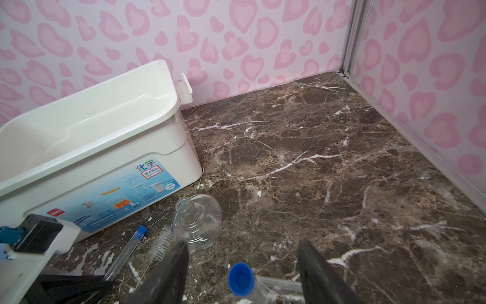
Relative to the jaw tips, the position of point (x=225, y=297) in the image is lower.
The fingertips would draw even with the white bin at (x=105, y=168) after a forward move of 0.149 meters.
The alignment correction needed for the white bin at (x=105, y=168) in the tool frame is 0.193 meters to the left and 0.042 meters down.
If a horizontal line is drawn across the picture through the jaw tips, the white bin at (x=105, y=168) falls above it.
